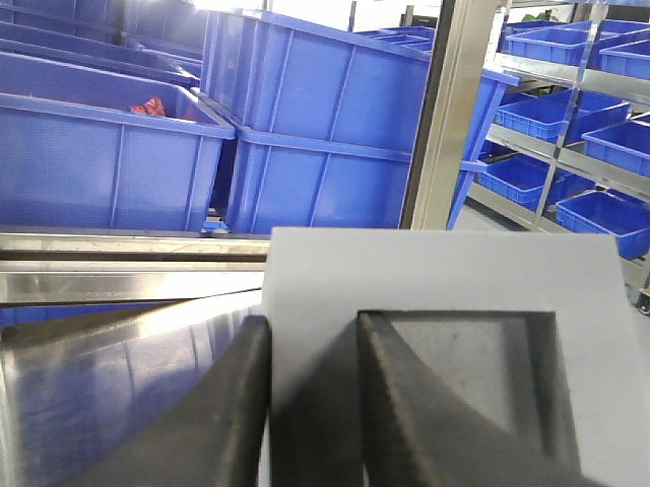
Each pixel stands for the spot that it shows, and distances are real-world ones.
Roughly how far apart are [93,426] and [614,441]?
0.461 m

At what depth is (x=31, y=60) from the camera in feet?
2.695

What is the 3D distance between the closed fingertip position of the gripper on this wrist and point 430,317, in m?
0.030

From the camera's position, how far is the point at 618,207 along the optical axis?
2.765m

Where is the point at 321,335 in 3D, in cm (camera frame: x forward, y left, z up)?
(11.8, -0.2, -2.7)

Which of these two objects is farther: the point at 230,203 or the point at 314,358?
the point at 230,203

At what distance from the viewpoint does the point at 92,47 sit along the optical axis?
1260 mm

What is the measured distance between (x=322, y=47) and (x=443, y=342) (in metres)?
0.641

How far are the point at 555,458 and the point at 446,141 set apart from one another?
656 mm

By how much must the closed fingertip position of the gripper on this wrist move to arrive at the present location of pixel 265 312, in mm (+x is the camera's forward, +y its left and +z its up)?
(8, 13, 7)

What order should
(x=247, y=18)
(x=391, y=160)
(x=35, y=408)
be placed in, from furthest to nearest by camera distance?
(x=391, y=160)
(x=247, y=18)
(x=35, y=408)

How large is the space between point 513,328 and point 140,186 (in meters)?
0.628

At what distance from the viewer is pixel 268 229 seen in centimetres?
79.3

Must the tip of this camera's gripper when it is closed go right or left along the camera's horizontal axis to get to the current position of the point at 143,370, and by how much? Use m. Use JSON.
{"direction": "left", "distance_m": 0.181}

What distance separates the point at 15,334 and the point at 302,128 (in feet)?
1.480

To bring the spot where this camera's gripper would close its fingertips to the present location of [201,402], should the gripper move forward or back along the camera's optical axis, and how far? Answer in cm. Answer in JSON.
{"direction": "back", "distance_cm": 4.1}

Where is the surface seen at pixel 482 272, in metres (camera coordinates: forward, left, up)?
(0.127, -0.043, -0.013)

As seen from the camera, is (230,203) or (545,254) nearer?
(545,254)

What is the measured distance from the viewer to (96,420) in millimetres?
470

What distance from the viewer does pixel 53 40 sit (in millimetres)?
1119

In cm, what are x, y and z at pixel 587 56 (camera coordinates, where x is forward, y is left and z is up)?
(256.3, -138.7, 84.3)

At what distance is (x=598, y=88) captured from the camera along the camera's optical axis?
8.276 ft

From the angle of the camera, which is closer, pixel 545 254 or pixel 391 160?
pixel 545 254

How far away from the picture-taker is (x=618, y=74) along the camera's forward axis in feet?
7.946

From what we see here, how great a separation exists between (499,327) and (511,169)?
137.48 inches

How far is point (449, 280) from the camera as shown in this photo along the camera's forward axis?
0.126 meters

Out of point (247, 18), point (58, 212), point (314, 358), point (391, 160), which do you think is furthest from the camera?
point (391, 160)
